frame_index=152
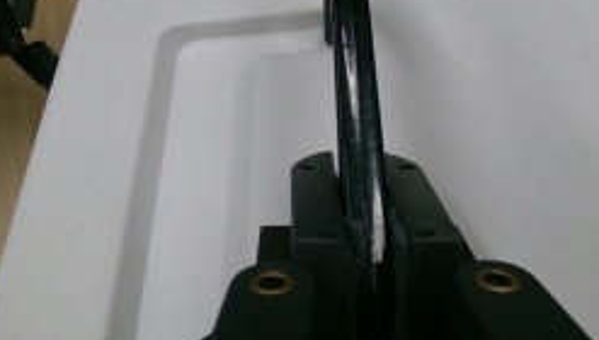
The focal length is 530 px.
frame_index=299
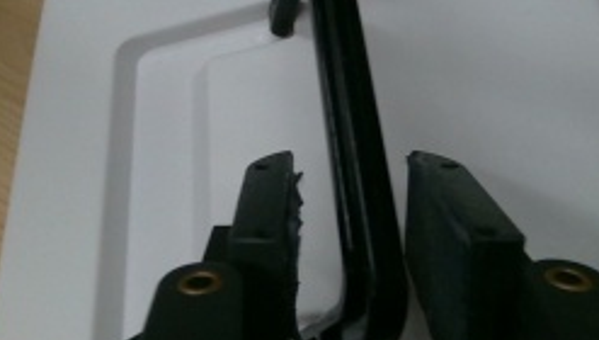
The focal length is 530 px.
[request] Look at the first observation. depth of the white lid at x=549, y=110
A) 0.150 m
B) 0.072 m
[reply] A) 0.150 m
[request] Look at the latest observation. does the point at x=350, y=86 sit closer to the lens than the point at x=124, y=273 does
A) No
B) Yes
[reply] B) Yes
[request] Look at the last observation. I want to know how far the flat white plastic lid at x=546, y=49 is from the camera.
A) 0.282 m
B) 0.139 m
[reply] B) 0.139 m
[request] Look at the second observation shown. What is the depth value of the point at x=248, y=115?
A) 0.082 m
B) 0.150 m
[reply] B) 0.150 m
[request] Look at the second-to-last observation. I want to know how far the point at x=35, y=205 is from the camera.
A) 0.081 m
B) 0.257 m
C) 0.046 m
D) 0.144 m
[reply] D) 0.144 m
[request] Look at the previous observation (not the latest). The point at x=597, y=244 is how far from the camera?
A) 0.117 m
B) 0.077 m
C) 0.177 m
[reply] A) 0.117 m
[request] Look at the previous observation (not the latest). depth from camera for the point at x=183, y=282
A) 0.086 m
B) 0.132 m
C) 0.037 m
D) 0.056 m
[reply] B) 0.132 m
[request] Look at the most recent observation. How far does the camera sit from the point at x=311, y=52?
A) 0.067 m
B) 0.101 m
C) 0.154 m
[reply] C) 0.154 m
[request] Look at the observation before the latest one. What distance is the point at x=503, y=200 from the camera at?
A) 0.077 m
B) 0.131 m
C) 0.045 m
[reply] B) 0.131 m
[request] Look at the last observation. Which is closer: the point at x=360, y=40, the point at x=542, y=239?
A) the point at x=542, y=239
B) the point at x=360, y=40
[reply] B) the point at x=360, y=40
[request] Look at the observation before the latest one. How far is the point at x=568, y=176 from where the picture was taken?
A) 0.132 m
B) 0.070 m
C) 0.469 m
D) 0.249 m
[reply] A) 0.132 m
